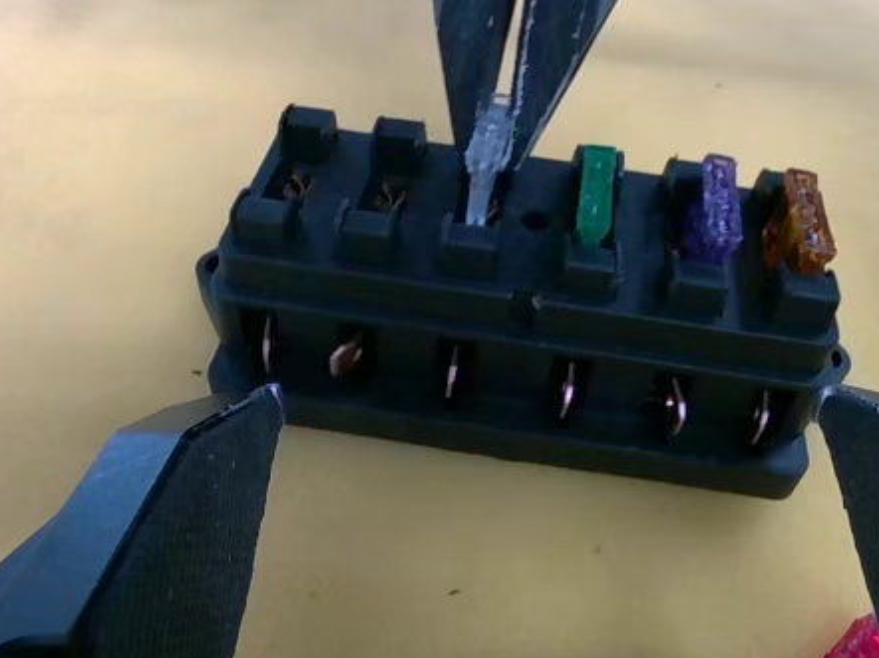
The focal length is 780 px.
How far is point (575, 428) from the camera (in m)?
0.123
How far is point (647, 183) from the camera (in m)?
0.131
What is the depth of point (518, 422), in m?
0.123
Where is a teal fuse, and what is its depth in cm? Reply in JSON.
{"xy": [599, 162], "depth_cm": 11.9}
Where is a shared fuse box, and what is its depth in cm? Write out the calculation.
Position in the image: (625, 321)
Endpoints: (218, 248), (838, 340)
Apparent size = √((838 - 218)² + (340 - 248)²) = 627 px
True size ≈ 9.2 cm
Depth = focal length × true size / apparent size = 780 × 9.2 / 627 = 11.4 cm
